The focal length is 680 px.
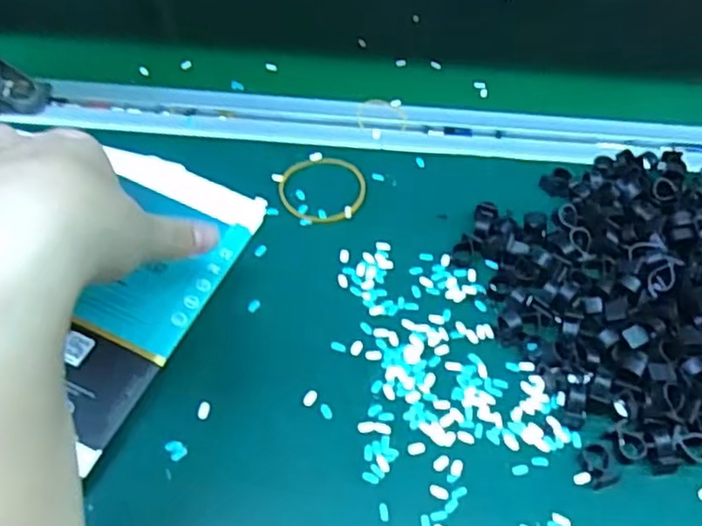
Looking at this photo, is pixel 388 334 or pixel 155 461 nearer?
pixel 155 461

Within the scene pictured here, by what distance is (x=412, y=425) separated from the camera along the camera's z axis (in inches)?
11.96

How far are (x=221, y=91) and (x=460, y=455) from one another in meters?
0.275

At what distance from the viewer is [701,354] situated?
30.8 cm

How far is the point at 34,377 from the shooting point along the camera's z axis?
0.201 meters

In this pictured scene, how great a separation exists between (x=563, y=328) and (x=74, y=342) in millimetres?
226

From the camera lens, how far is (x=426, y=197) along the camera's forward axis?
15.28 inches

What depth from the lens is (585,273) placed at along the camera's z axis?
351mm

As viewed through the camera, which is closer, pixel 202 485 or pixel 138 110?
pixel 202 485

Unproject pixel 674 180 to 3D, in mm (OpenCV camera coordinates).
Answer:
(178, -45, 377)

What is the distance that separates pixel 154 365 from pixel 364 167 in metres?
0.165

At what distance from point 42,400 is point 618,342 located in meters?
0.246

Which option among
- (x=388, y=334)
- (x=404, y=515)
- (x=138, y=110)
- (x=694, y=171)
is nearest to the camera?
(x=404, y=515)

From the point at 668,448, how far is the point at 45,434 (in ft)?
0.798

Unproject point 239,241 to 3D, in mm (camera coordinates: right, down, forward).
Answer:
(-59, -11, 360)

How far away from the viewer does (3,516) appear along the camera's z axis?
19.2cm

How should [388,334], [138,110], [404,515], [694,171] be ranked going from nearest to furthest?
[404,515]
[388,334]
[694,171]
[138,110]

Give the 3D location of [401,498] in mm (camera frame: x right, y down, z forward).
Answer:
(21, 98, 285)

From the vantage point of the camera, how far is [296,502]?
0.285 m

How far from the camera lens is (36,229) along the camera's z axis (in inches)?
7.87

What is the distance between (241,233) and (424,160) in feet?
0.388

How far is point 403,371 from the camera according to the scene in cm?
32.0

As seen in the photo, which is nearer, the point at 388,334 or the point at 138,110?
the point at 388,334
